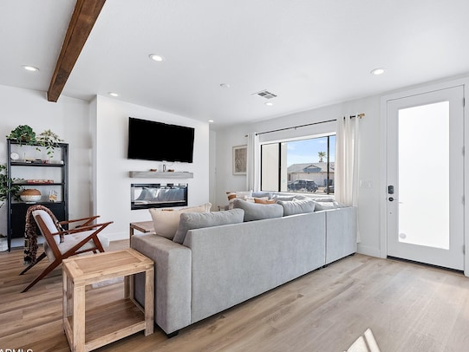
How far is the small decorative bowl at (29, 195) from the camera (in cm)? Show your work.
Edge pixels: (19, 195), (41, 195)
Real size ≈ 34.6 cm
Apparent size = 41 - 19 = 22 px
Focal length ≈ 250 px
Depth = focal length × real size / apparent size = 250 × 34.6 / 22 = 393.2 cm
